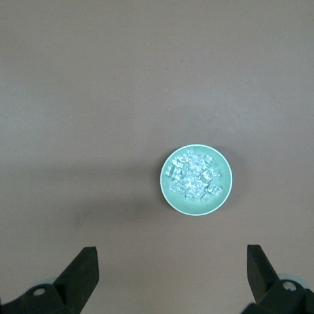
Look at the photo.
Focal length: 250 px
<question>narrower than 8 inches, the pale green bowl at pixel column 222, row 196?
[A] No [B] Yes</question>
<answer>[B] Yes</answer>
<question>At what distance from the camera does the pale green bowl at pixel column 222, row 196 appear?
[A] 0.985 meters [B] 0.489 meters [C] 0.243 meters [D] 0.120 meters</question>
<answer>[B] 0.489 meters</answer>
